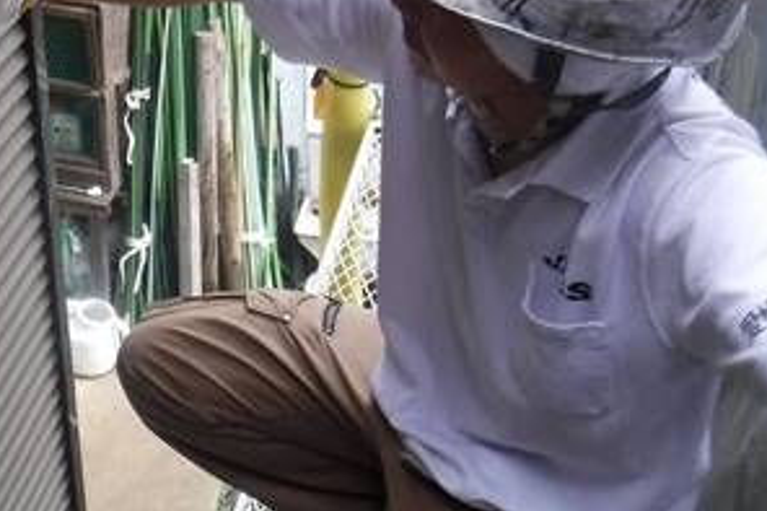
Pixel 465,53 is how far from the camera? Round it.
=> 5 ft
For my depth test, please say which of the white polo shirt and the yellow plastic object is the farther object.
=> the yellow plastic object
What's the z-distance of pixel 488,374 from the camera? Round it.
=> 5 ft
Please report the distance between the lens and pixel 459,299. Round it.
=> 5 ft
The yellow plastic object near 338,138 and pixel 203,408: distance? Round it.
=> 5 ft
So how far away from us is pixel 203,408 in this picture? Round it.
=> 6 ft
